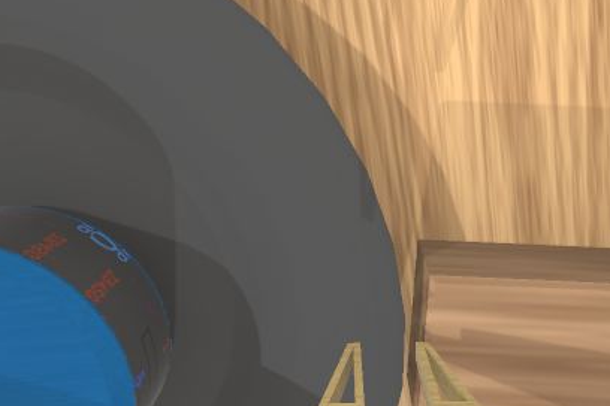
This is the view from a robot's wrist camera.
### Is the gripper pointing at the plate at column 114, row 133 tightly enough, meaning within 4 centimetres? (yes/no)
no

### Is the gripper pointing at the block at column 595, row 339 tightly enough, meaning within 4 centimetres? (yes/no)
no

### What is the remaining forward travel for the fingers to reach the block at column 595, row 339? I need it in centimetres.
1.2 centimetres

### What move do the gripper fingers need, in their own frame, to reach the point at column 5, row 196? I need it in centimetres.
left by 11.3 centimetres, up by 2.8 centimetres and forward by 3.7 centimetres

